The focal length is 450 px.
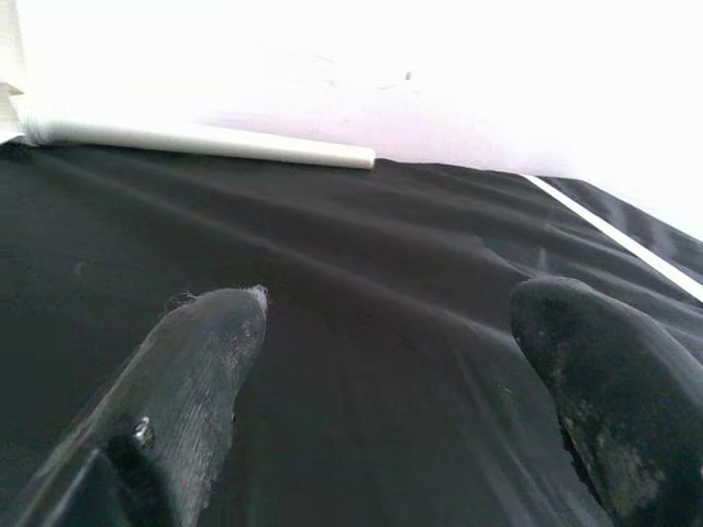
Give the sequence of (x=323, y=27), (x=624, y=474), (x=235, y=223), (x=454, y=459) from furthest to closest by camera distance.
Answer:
(x=323, y=27)
(x=235, y=223)
(x=454, y=459)
(x=624, y=474)

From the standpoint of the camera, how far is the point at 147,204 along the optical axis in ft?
1.204

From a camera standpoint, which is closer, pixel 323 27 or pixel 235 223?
pixel 235 223

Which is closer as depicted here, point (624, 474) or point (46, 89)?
point (624, 474)

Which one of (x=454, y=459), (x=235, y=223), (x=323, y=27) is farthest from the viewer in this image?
(x=323, y=27)

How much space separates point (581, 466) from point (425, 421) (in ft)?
0.495

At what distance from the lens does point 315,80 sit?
0.526 metres

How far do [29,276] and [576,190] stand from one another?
2.143ft

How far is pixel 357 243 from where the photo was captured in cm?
36.4

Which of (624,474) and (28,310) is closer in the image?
(624,474)

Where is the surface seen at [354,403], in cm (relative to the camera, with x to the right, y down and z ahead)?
(0.1, 7.2, 21.9)

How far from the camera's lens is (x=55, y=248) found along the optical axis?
0.966 feet

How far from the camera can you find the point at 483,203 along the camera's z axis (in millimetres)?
516

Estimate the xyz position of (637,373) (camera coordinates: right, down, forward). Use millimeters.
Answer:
(42, 17, 65)

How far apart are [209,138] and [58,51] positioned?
0.173 meters

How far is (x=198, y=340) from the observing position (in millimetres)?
70

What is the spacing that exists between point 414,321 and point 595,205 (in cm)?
43.1

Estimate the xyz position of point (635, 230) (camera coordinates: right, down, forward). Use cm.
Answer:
(33.1, -3.3, 51.9)

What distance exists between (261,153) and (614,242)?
40.8 cm

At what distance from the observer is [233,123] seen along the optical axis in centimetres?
52.7

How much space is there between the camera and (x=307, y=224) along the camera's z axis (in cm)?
38.1

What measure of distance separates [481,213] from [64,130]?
0.457 meters

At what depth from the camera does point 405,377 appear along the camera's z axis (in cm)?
24.0
